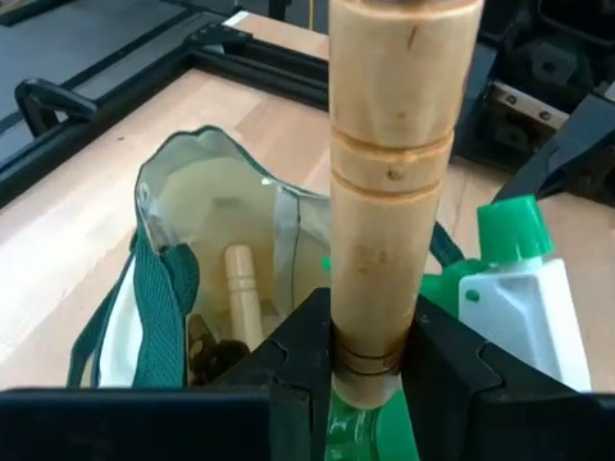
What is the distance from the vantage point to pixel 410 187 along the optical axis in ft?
0.20

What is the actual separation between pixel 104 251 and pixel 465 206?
1.008ft

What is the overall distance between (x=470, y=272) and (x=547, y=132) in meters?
0.18

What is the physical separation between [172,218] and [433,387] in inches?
5.36

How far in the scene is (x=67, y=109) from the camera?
1.251 feet

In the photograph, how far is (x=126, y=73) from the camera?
200.9 centimetres

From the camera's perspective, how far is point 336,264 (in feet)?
0.26

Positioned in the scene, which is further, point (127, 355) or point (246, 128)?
point (246, 128)

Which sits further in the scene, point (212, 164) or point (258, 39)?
point (258, 39)

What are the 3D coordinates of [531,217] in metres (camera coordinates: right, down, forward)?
(0.050, -0.003, 0.090)

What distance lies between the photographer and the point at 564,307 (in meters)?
0.09

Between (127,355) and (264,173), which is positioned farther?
(264,173)

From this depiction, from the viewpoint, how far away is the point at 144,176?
0.16 meters

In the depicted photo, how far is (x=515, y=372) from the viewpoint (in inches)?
2.44

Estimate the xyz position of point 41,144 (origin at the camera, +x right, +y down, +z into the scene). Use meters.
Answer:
(-0.224, -0.073, 0.357)

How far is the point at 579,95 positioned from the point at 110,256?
0.32 m

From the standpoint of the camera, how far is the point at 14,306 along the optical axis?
0.906ft

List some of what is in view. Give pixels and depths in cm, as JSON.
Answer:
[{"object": "wooden handle", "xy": [241, 288], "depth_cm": 22.7}]
